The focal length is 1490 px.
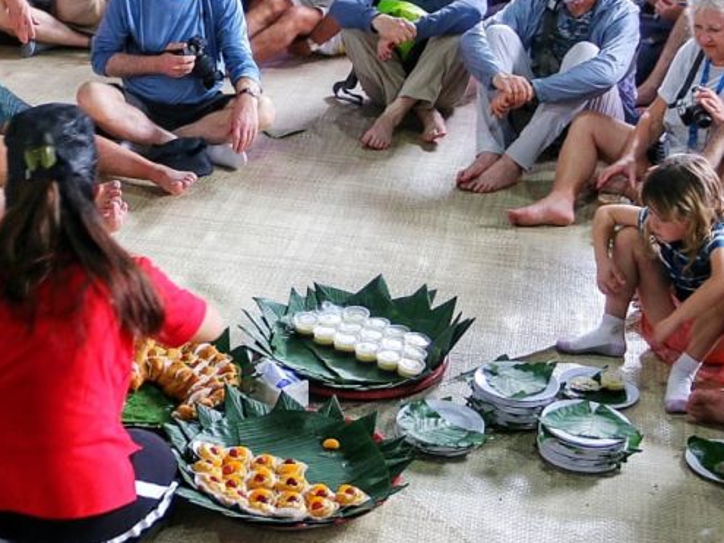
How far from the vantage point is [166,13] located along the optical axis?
589 cm

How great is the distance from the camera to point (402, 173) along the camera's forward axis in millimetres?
6163

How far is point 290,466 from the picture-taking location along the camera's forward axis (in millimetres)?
3748

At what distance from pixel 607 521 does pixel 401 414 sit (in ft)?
2.13

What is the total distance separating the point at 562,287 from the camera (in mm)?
5128

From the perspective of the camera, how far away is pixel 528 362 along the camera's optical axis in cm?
449

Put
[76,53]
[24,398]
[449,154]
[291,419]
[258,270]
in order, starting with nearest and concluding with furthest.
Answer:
[24,398] → [291,419] → [258,270] → [449,154] → [76,53]

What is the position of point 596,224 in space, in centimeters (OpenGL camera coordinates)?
(71, 14, -460)

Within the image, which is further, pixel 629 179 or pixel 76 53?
pixel 76 53

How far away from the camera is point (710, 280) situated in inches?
169

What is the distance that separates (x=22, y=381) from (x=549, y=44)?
3.53m

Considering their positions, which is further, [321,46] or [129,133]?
[321,46]

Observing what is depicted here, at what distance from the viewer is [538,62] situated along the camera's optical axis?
239 inches

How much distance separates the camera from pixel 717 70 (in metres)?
5.49

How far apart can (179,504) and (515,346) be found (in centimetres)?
142

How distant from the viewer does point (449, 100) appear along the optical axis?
6675mm

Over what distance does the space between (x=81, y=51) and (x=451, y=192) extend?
8.71 feet

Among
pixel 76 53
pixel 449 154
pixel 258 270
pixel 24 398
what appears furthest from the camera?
pixel 76 53

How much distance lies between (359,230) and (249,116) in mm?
736

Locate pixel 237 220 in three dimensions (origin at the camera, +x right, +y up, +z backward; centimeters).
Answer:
(-47, 19, -556)

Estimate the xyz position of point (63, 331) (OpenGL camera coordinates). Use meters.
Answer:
(-0.62, -0.12, -3.03)

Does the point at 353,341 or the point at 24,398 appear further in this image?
the point at 353,341

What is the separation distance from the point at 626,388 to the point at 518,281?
0.87m
